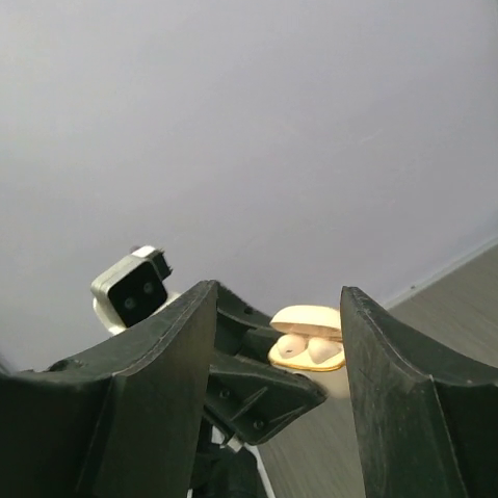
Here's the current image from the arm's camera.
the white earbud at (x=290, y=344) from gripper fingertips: 91 mm
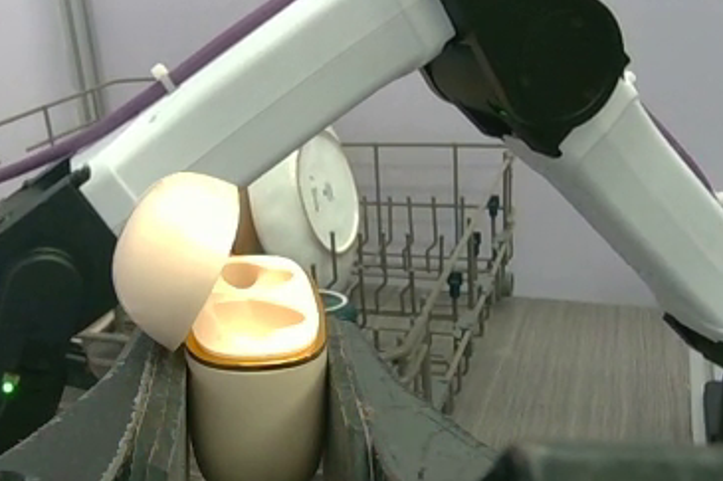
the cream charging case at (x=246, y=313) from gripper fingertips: 29 mm
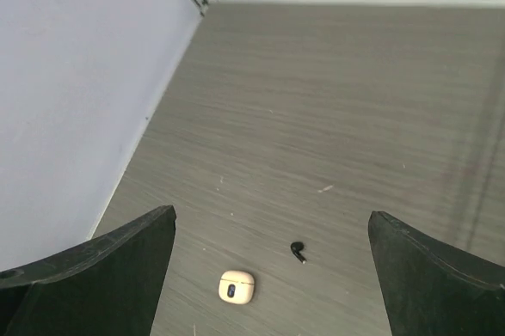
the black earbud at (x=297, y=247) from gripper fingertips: 337 mm
